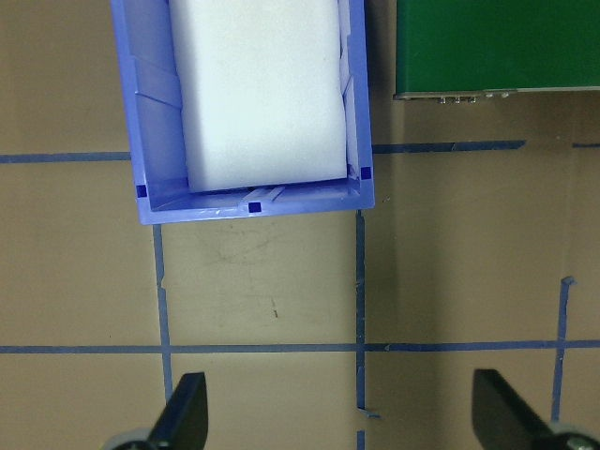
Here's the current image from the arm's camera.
The point at [291, 157] vs the point at [35, 297]: is the first one farther from the camera? Format: JSON

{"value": false}

The point at [365, 191] vs the point at [109, 32]: is the first one farther from the camera? Format: JSON

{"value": false}

The point at [500, 225] to the point at [237, 79], how far, in centimeters? Format: JSON

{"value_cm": 33.5}

